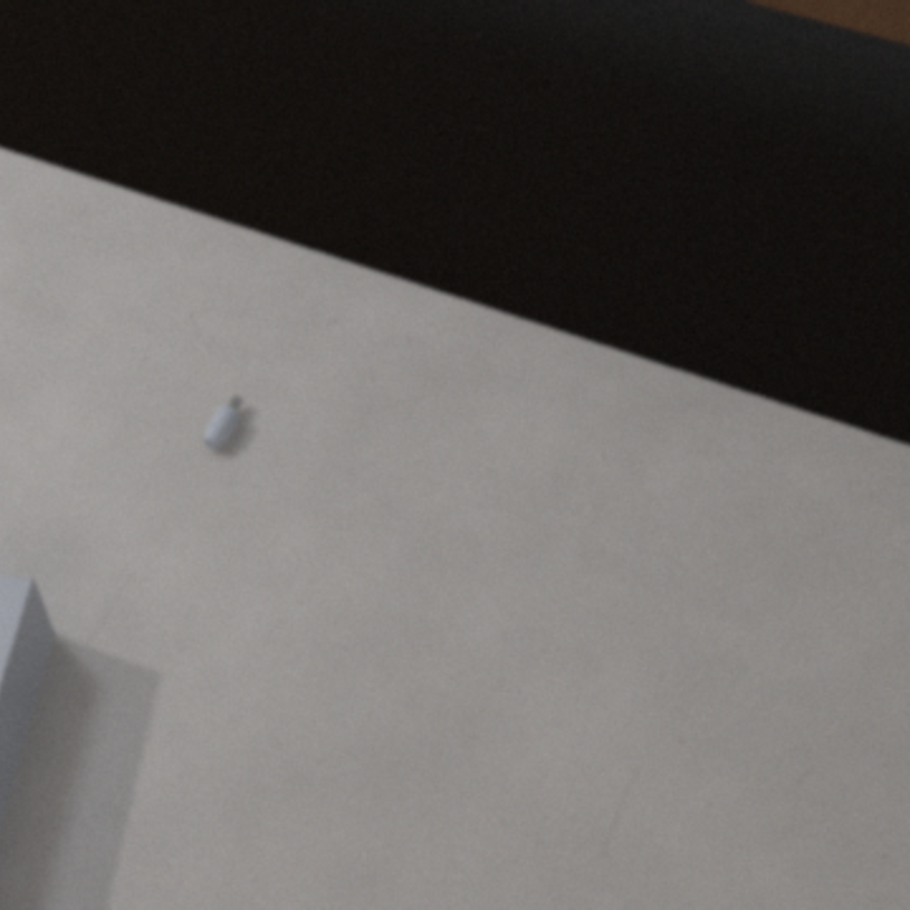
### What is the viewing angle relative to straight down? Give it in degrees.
37 degrees

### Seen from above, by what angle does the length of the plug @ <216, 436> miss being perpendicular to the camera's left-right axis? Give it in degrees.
21 degrees

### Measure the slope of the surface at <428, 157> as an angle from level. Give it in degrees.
90 degrees

